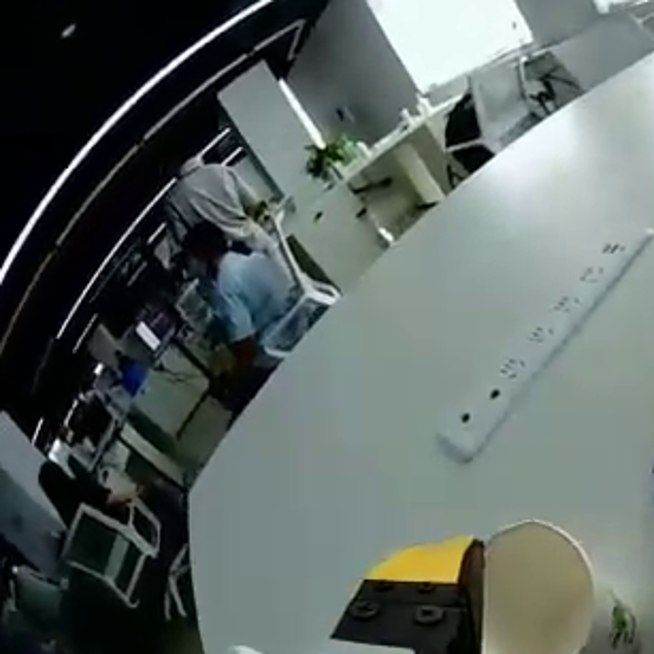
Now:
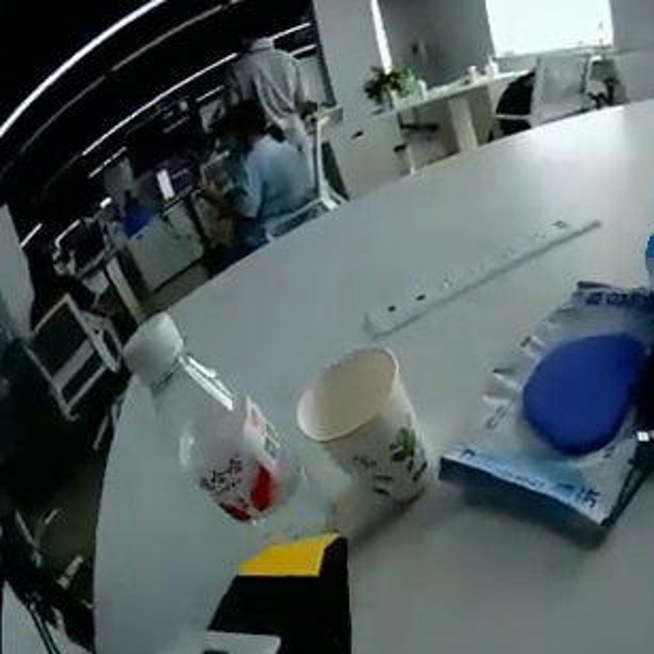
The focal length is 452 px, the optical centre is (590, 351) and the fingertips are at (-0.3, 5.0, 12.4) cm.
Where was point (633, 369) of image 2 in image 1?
out of view
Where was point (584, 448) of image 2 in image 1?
out of view
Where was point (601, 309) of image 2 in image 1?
out of view
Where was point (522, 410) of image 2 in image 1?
out of view
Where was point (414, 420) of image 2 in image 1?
[603, 579]
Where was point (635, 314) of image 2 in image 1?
out of view
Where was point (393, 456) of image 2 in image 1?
[612, 644]
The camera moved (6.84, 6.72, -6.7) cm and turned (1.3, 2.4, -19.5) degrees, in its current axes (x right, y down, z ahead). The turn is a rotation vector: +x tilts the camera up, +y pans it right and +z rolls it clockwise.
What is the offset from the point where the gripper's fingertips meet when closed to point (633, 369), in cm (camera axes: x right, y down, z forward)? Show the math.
Match in image 1: out of view, so can't triangulate
Depth by eye ≈ 31.1 cm
Right of the camera = (x − centre x) × depth / focal length = (633 − 590) × 31.1 / 452 = 3.0 cm
Down from the camera = (y − centre y) × depth / focal length = (369 − 351) × 31.1 / 452 = 1.2 cm
Offset = (right, down, depth) − fingertips = (3.0, 1.2, 31.1) − (-0.3, 5.0, 12.4) = (3.3, -3.8, 18.7) cm
If I closed now, would that point be between the fingertips? no
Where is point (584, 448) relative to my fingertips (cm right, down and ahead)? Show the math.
Match in image 1: out of view, so can't triangulate
Depth by eye ≈ 26.8 cm
Right of the camera = (x − centre x) × depth / focal length = (584 − 590) × 26.8 / 452 = -0.4 cm
Down from the camera = (y − centre y) × depth / focal length = (448 − 351) × 26.8 / 452 = 5.8 cm
Offset = (right, down, depth) − fingertips = (-0.4, 5.8, 26.8) − (-0.3, 5.0, 12.4) = (-0.1, 0.8, 14.4) cm
If I closed now, would that point be between the fingertips? no
